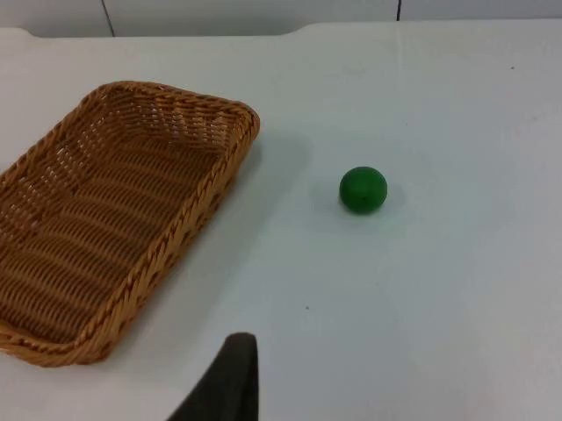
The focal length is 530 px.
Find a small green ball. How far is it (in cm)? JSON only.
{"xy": [363, 189], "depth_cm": 47.7}
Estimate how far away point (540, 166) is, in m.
0.528
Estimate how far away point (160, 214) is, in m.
0.501
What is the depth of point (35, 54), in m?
0.711
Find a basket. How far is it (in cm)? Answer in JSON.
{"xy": [211, 176], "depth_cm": 46.0}
